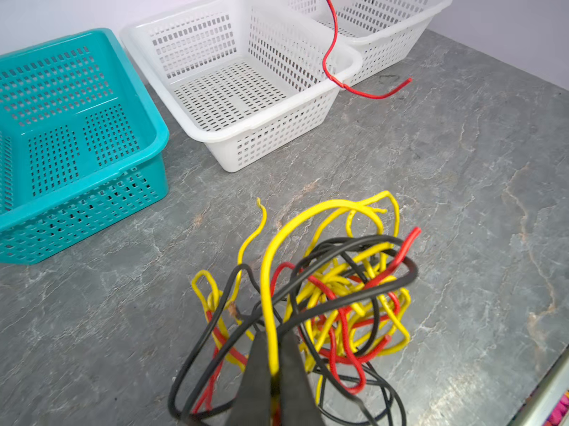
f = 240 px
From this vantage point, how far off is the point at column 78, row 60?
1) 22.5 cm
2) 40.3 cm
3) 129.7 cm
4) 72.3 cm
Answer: 2) 40.3 cm
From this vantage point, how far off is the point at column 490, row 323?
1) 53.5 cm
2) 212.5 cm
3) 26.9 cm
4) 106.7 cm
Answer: 3) 26.9 cm
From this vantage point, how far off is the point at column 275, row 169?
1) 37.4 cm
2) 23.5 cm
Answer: 1) 37.4 cm
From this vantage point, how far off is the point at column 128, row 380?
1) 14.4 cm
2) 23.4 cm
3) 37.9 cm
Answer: 2) 23.4 cm
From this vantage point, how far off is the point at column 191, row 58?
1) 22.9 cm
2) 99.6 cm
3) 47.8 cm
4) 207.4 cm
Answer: 3) 47.8 cm
